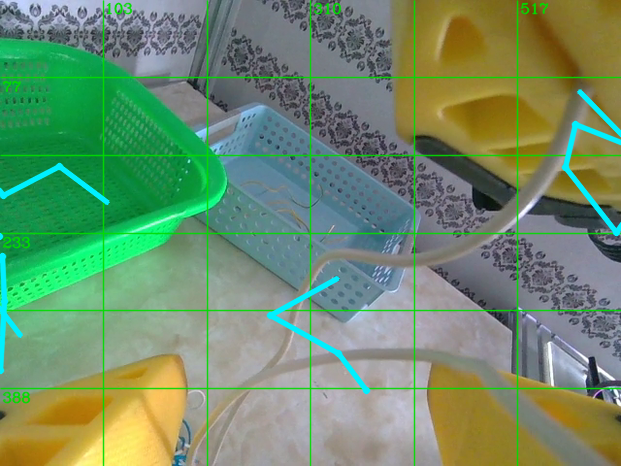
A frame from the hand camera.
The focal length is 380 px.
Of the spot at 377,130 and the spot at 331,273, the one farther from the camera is the spot at 377,130.
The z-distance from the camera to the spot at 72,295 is 332 mm.
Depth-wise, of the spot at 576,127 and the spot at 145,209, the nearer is the spot at 576,127.
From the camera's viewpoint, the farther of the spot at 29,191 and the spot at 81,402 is the spot at 29,191.
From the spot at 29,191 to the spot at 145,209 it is 110 mm.
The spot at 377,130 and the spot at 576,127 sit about 640 mm from each other.
